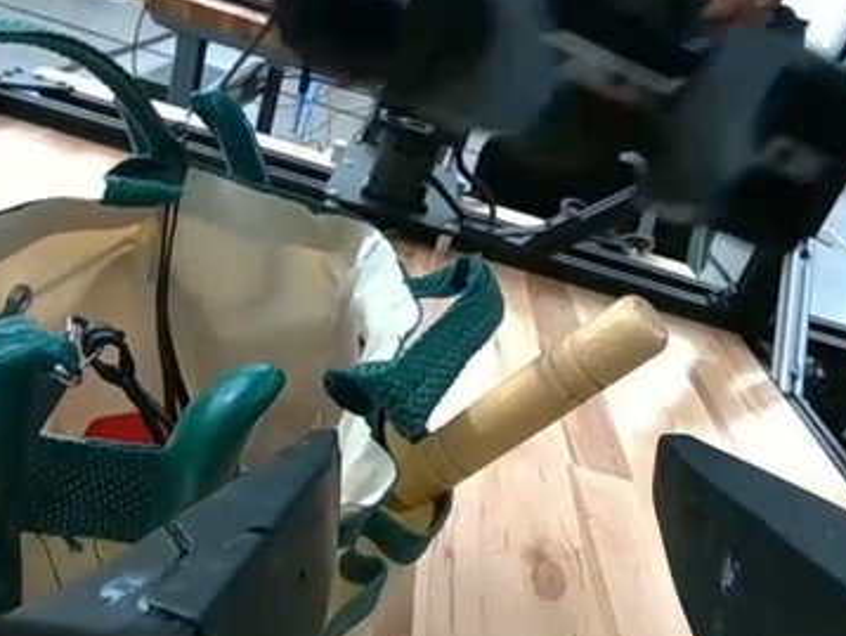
Query: Looking at the image, does the bag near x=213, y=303 sit to the right of the end effector? (yes/no)
Result: no
Query: Please report the distance between the lens and the bag. Use a full sentence.
Result: The bag sits 29.3 centimetres from the camera.
